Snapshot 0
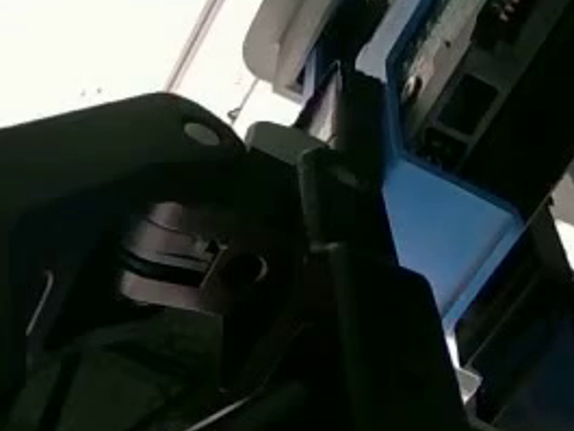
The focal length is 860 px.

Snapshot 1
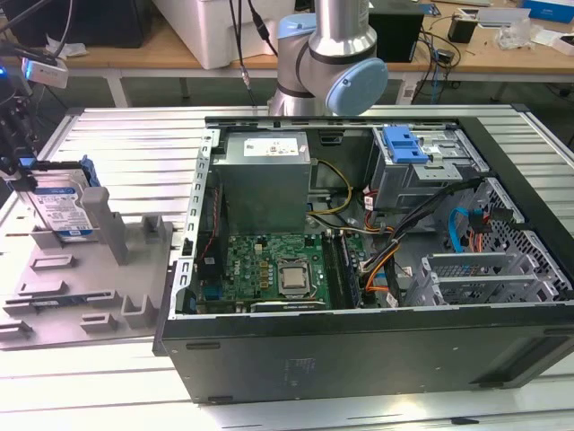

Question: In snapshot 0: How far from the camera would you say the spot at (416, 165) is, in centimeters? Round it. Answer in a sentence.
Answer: The camera is separated from the spot at (416, 165) by 12 cm.

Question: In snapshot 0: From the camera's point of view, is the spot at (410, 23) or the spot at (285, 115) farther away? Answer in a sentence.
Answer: Between the spot at (410, 23) and the spot at (285, 115), the one that lies farther from the camera is the spot at (285, 115).

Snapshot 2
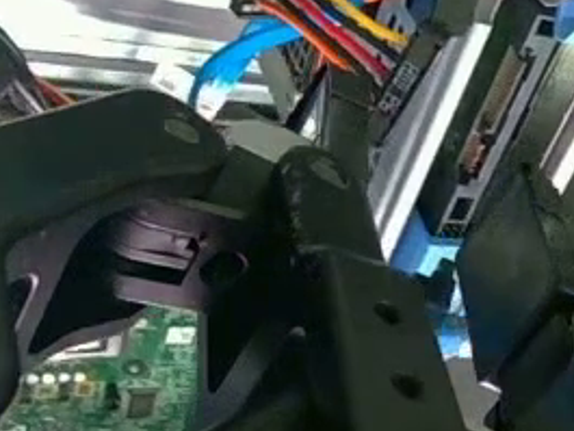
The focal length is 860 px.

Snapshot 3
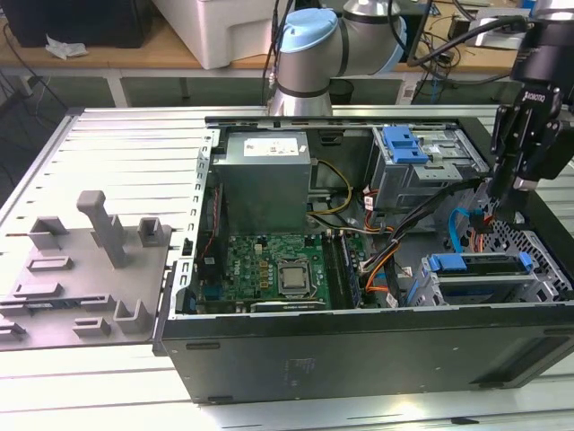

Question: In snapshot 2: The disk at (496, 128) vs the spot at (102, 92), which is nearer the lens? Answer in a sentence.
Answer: Of the disk at (496, 128) and the spot at (102, 92), the lower depth value goes to the disk at (496, 128).

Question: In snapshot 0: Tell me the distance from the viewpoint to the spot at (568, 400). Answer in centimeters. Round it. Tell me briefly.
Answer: The spot at (568, 400) is at a depth of 11 cm.

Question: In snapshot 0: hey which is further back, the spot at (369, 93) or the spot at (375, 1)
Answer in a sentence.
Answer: From the camera's viewpoint, the farther of the spot at (369, 93) and the spot at (375, 1) is the spot at (375, 1).

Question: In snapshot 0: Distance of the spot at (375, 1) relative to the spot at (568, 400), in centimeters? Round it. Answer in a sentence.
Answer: distance from the spot at (568, 400) to the spot at (375, 1) is roughly 13 cm

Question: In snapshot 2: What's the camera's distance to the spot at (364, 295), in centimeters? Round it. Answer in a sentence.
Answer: Seen from the camera, the spot at (364, 295) lies at a depth of 9 cm.

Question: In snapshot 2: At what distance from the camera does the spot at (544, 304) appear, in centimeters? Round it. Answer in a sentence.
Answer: From the lens, the spot at (544, 304) is about 13 cm away.

